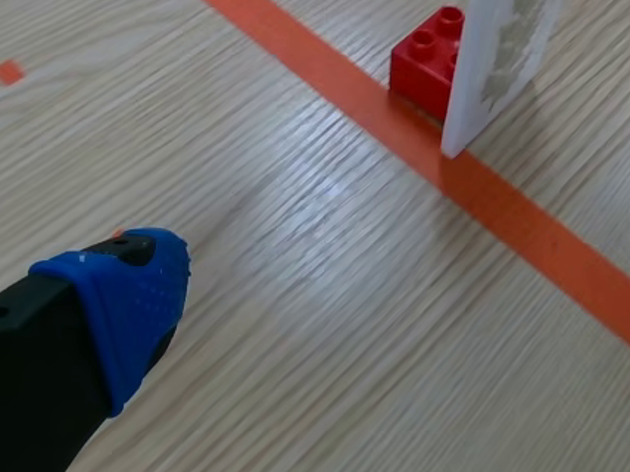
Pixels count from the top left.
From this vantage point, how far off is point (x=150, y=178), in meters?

Around 0.195 m.

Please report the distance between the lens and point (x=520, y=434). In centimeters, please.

Around 15.6 cm.

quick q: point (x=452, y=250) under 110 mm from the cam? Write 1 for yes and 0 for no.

0

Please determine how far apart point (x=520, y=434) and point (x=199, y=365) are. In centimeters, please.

I get 9.2 cm.

